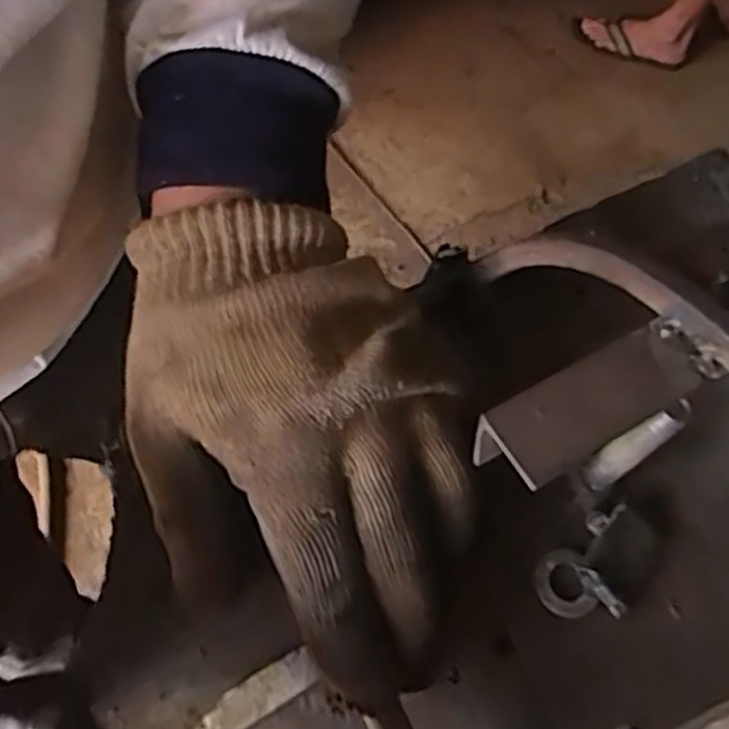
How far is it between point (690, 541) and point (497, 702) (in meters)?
0.096

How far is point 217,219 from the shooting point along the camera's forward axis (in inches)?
10.02

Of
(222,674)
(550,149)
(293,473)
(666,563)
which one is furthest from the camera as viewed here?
(550,149)

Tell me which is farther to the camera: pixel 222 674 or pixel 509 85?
pixel 509 85

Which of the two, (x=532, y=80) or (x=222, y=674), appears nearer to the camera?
(x=222, y=674)

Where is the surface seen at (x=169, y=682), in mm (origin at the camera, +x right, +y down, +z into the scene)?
(-63, 102, 264)

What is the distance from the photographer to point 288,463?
0.238m

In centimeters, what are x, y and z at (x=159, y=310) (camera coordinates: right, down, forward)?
(-6.6, -1.8, 25.6)

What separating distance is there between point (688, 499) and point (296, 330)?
177mm

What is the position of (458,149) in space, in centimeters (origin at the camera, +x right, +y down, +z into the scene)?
(18.8, -42.9, 155.1)

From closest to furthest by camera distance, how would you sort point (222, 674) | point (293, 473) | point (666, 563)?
point (293, 473) < point (222, 674) < point (666, 563)

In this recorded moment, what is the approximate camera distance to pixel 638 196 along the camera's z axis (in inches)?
15.73

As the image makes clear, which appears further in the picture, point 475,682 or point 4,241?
point 475,682

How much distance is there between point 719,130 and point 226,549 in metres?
1.666

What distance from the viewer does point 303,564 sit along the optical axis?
24.3 cm

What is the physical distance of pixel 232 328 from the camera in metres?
0.244

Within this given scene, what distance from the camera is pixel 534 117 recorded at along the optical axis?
5.325 feet

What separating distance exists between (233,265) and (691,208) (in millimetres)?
261

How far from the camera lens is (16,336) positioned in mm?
307

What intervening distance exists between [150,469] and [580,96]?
5.305 feet

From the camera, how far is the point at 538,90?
5.440 feet

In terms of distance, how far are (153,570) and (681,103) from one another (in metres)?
1.684

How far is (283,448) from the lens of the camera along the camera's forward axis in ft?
0.777
